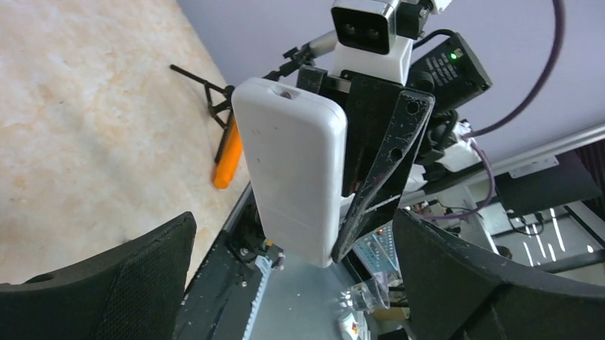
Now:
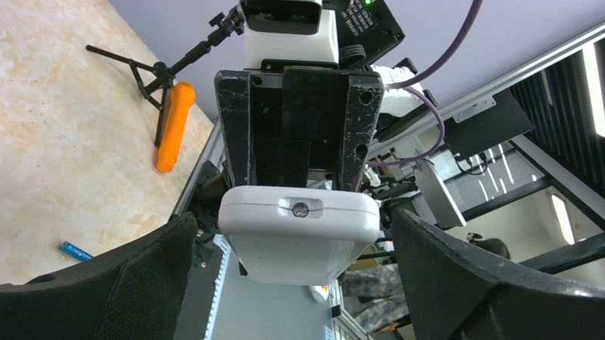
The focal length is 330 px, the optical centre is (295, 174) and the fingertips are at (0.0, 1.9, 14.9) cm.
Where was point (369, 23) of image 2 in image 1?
[454, 75]
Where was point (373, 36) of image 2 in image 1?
[457, 86]
